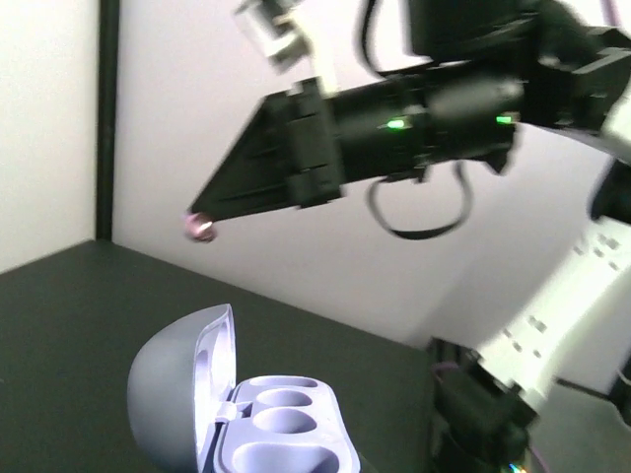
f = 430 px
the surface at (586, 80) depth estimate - 248 millimetres
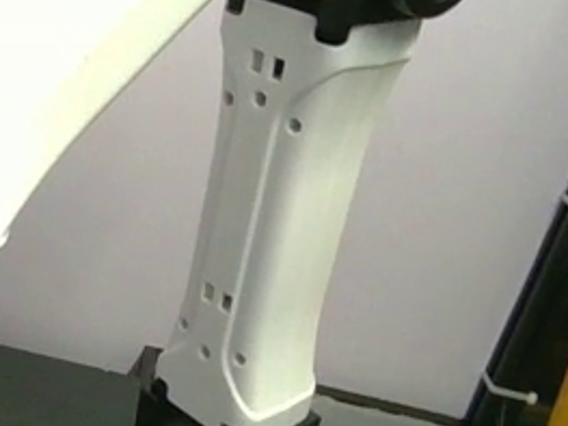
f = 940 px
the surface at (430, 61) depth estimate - 762 millimetres
